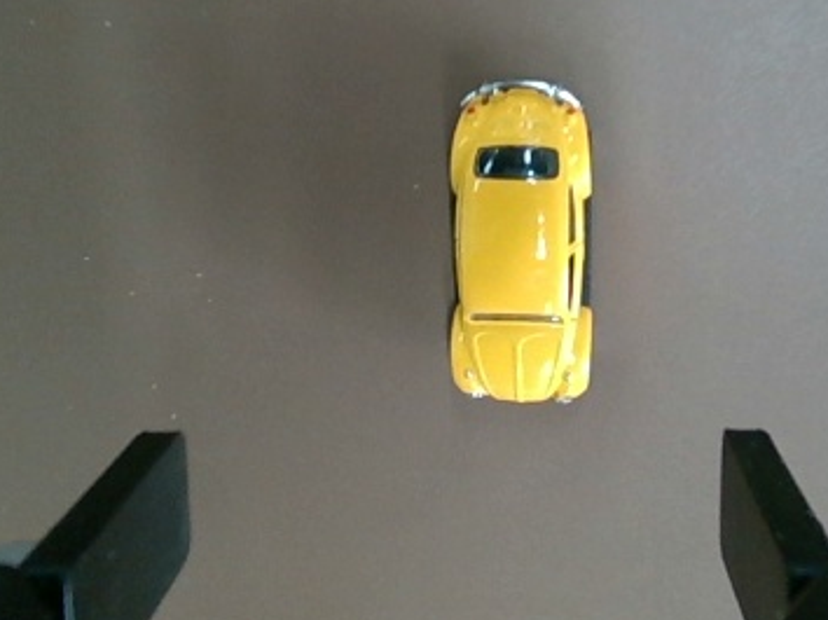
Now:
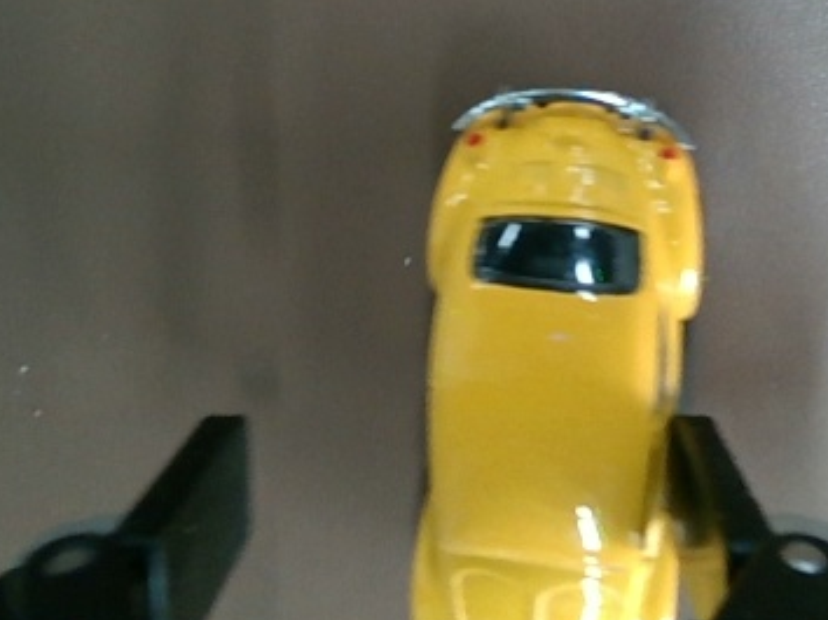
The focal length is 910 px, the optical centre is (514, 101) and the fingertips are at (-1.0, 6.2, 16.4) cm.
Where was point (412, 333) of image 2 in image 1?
[427, 230]
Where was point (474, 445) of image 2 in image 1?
[481, 264]
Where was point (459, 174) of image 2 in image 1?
[464, 128]
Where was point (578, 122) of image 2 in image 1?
[524, 98]
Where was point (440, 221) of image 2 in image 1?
[456, 154]
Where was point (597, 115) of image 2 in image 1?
[534, 94]
